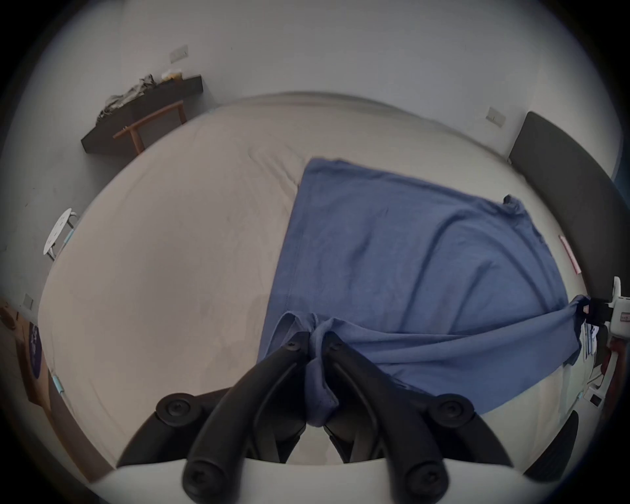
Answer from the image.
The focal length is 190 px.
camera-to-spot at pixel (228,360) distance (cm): 18.1
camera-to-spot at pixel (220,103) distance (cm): 90.8
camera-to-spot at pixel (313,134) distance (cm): 47.8
